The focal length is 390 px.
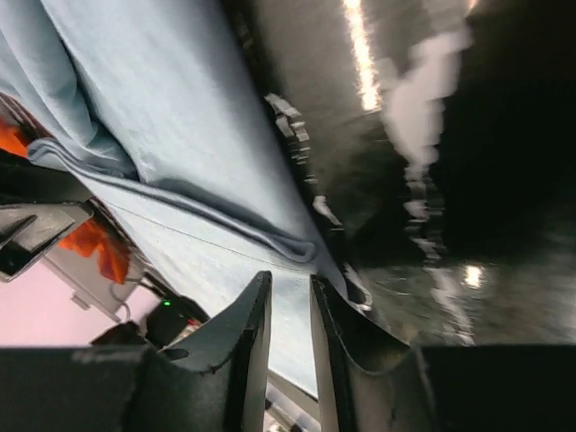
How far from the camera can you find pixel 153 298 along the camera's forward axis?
0.662 metres

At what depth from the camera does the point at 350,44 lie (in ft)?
0.238

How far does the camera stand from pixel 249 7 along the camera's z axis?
83 mm

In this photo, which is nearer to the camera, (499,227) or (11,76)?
(499,227)

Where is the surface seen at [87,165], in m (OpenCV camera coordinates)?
(-0.116, -0.029, 0.226)

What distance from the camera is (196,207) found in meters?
0.162

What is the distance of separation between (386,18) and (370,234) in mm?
62

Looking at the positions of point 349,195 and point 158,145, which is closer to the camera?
point 349,195

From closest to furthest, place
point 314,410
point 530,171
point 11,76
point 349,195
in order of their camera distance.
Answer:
point 530,171 → point 349,195 → point 11,76 → point 314,410

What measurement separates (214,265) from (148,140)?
7.9 cm

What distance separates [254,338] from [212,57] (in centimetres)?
6.6

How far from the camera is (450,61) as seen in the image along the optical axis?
6.2cm

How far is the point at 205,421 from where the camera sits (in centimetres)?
4.8

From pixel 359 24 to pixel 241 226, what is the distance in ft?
0.300

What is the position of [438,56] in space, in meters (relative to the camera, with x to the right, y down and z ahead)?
(0.024, -0.026, 0.063)

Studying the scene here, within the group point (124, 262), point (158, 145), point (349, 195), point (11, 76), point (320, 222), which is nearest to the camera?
point (349, 195)

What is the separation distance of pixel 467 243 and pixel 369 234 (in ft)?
0.100

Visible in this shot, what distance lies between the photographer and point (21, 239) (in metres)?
0.289

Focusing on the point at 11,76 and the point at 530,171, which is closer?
the point at 530,171

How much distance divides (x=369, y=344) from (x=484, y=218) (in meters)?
0.035

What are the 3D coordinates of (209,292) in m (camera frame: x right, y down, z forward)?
(-0.055, 0.053, 0.270)

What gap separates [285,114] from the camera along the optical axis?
0.101 m

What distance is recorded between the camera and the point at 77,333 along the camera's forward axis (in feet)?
2.874
